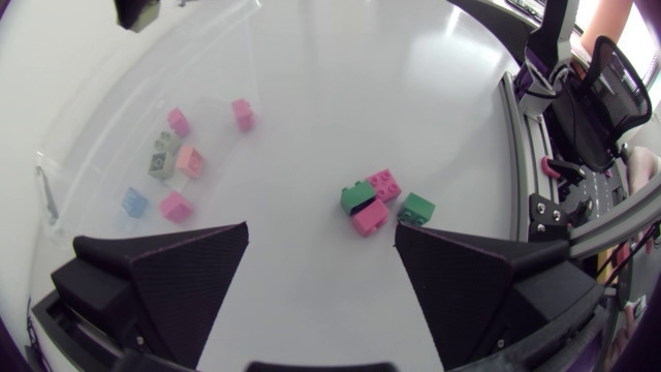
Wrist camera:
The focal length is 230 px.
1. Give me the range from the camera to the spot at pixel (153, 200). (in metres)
roughly 0.180 m
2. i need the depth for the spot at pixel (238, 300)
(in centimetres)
roughly 21.3 cm
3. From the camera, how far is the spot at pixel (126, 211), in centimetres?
roughly 14.3 cm
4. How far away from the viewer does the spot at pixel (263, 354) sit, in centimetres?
roughly 18.4 cm
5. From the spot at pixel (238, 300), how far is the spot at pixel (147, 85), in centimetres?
roughly 22.1 cm
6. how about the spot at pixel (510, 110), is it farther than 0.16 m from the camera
yes
